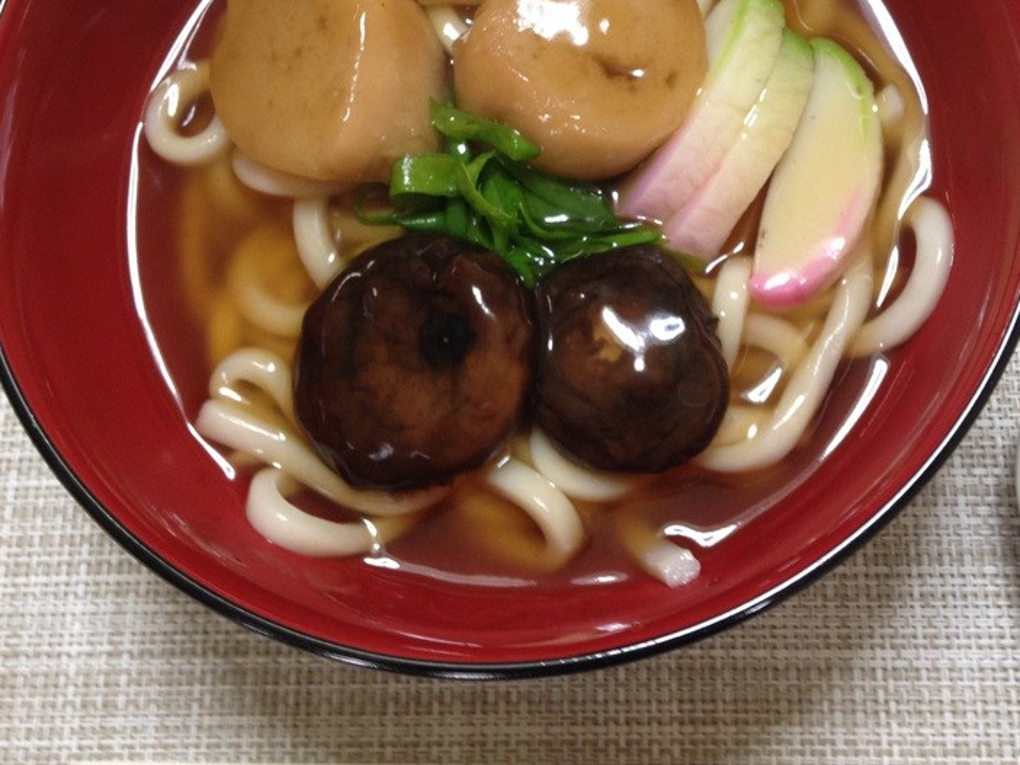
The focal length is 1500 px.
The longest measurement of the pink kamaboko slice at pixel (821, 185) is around 4.6 cm.
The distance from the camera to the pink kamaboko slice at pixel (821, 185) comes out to 27.0 cm.
